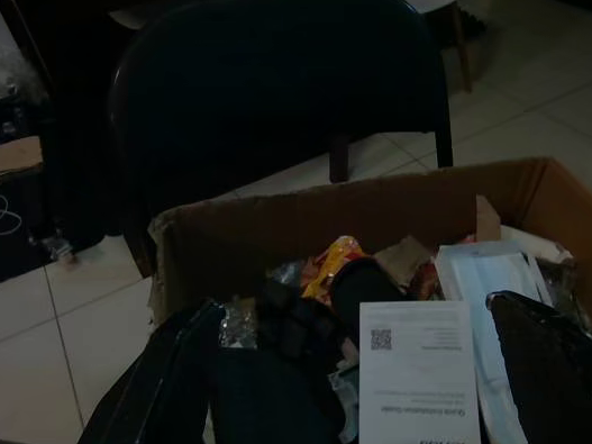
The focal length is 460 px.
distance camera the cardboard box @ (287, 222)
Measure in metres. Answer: 0.54 metres
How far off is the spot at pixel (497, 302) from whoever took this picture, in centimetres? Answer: 11 centimetres
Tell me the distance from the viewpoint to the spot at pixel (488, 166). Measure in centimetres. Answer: 54 centimetres
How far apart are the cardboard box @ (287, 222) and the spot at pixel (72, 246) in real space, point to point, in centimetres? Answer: 92 centimetres
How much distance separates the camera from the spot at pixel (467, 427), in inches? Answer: 15 inches
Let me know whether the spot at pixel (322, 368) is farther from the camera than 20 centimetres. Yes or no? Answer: Yes
